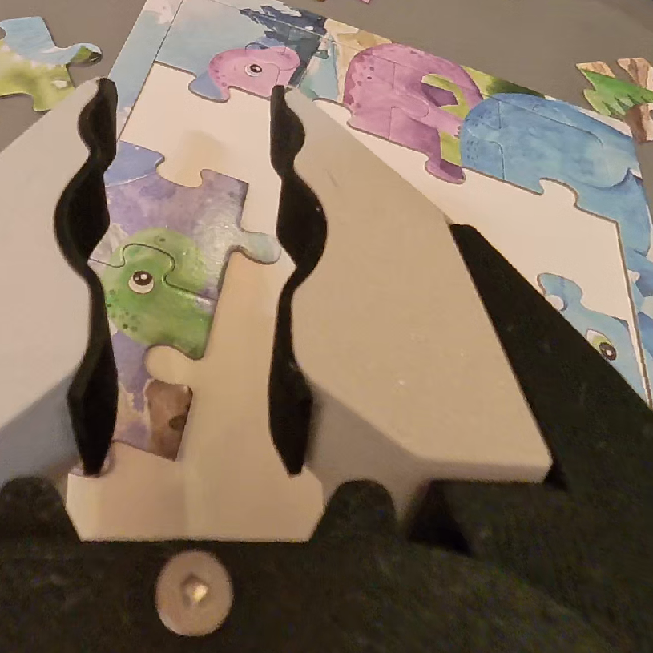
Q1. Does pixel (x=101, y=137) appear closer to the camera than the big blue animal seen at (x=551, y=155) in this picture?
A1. yes

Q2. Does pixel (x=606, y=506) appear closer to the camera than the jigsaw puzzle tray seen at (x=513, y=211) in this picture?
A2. yes

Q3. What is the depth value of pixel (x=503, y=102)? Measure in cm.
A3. Its depth is about 28.0 centimeters.

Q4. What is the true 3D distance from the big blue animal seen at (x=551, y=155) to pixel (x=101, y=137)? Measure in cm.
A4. About 22.1 centimeters apart.

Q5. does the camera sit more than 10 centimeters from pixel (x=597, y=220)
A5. yes

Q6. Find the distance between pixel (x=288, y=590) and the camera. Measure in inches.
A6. It's 2.3 inches away.

